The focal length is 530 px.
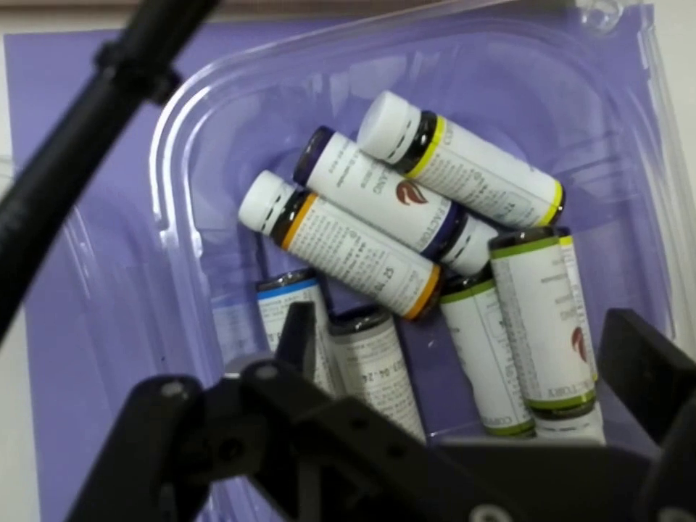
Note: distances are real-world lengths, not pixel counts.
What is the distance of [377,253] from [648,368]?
9.0 centimetres

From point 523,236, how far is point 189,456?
12.4 centimetres

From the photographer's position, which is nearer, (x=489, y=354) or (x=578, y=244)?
(x=489, y=354)

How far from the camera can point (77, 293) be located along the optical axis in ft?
0.704

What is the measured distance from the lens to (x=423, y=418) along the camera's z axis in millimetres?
214

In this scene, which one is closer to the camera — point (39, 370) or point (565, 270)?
point (565, 270)

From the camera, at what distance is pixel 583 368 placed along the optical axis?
172 millimetres

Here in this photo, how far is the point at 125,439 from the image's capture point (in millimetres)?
93

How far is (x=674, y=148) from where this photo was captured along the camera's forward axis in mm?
221

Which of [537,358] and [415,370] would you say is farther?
[415,370]

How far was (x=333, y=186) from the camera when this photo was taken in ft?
0.611

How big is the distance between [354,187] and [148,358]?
0.359 feet

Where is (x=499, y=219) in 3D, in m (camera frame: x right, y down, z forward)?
(0.056, -0.015, 0.195)

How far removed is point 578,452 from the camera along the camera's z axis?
0.307 feet

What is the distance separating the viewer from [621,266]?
0.221 metres

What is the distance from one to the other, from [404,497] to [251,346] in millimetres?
150

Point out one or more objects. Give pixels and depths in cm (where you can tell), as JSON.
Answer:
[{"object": "clear plastic tub", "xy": [170, 174]}, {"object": "green-banded white bottle", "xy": [539, 320], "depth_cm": 17.1}]

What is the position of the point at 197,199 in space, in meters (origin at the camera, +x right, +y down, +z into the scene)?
(-0.060, -0.025, 0.214)
